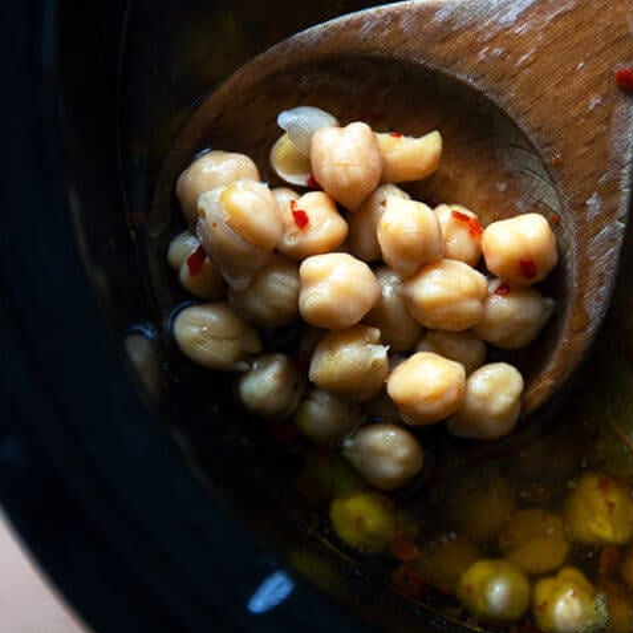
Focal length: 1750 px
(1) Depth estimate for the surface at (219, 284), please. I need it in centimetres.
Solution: 26.3 cm
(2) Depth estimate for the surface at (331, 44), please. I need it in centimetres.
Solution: 26.3 cm
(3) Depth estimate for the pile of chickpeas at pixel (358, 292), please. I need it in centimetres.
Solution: 25.2 cm
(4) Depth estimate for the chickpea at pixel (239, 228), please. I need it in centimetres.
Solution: 24.8 cm
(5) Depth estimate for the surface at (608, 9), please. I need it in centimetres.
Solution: 25.6 cm
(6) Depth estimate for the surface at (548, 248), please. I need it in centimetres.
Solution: 25.7 cm
